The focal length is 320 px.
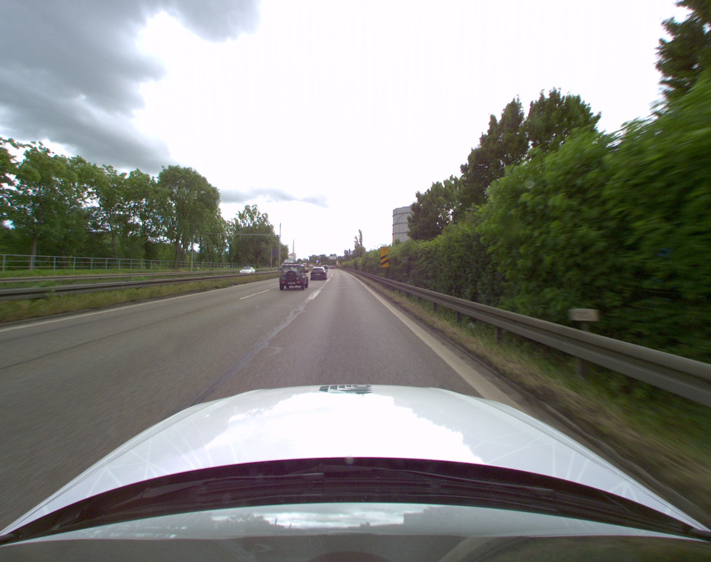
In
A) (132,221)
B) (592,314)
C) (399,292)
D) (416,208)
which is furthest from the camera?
(132,221)

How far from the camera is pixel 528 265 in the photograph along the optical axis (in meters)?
5.30

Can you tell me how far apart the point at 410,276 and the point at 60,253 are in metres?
41.8

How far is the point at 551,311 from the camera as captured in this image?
4.85 meters

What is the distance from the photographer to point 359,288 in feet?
73.3

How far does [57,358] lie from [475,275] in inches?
359

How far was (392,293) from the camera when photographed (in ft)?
54.2

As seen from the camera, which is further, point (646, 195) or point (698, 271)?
point (646, 195)

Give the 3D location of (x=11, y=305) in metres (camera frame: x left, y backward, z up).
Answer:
(9.94, -8.78, -0.71)

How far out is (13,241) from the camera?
3148cm

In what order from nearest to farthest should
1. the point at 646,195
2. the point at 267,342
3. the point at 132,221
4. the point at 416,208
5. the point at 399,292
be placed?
the point at 646,195, the point at 267,342, the point at 399,292, the point at 416,208, the point at 132,221

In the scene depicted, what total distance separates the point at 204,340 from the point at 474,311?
18.5ft

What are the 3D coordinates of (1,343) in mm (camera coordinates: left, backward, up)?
(7219, -6226, -1260)

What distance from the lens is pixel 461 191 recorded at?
19.3 meters

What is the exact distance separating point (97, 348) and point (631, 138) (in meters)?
8.91

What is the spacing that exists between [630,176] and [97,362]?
787 centimetres

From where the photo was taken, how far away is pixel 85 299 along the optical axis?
10.8 m

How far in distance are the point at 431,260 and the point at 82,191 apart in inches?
1477

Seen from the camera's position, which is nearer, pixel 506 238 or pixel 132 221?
pixel 506 238

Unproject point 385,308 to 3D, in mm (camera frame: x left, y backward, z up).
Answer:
(-1037, -11591, -975)

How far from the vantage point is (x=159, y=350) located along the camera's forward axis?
577cm

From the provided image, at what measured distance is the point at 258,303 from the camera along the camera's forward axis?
13015 mm

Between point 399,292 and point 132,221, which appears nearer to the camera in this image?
point 399,292
